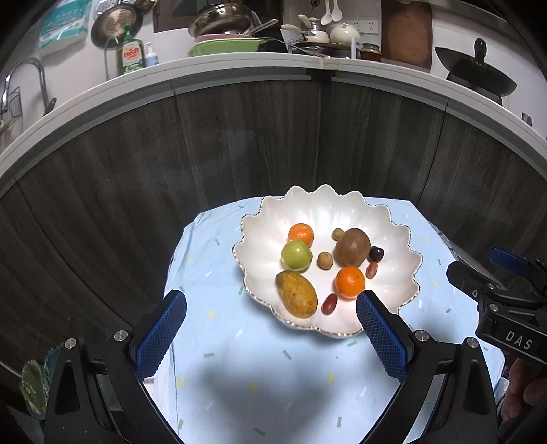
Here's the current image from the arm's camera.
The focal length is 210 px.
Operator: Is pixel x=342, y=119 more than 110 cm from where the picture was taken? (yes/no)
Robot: no
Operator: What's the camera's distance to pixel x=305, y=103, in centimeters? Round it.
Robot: 54 cm
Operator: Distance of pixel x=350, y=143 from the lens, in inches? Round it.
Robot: 22 in
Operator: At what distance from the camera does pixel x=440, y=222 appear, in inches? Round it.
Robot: 17 in
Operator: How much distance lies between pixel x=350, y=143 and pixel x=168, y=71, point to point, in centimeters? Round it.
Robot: 52 cm
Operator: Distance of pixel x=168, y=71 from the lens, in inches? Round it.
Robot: 11 in
